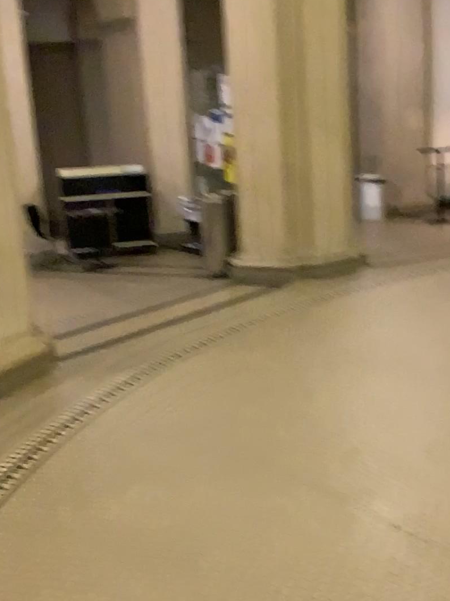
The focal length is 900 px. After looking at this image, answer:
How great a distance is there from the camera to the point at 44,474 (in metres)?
4.14

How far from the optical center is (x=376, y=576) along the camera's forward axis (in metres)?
3.02

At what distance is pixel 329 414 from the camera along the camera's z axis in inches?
179

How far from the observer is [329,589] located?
9.72 ft

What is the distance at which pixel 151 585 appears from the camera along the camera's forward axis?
308cm

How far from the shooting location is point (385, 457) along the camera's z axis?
4.05m

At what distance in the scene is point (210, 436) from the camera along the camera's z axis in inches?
175

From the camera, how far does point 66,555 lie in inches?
132
